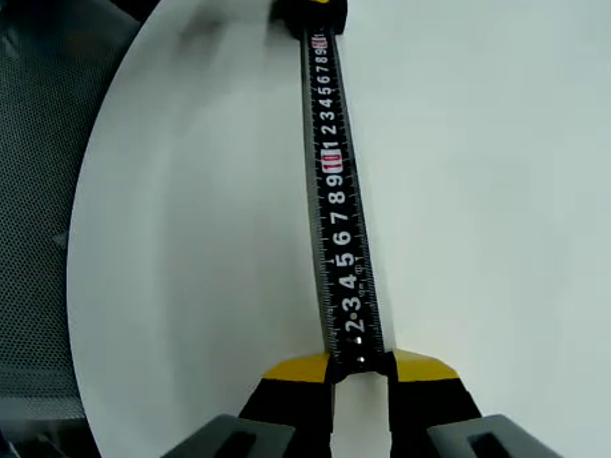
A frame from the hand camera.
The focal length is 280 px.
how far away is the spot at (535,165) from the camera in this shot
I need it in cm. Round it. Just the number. 13
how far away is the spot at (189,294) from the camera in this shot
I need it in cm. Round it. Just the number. 15
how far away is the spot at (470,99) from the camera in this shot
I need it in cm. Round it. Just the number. 15
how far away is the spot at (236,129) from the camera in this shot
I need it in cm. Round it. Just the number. 17
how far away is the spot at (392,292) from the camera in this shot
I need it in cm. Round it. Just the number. 13
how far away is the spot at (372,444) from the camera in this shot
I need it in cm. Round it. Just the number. 11
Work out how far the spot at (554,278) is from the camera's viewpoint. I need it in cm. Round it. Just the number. 11
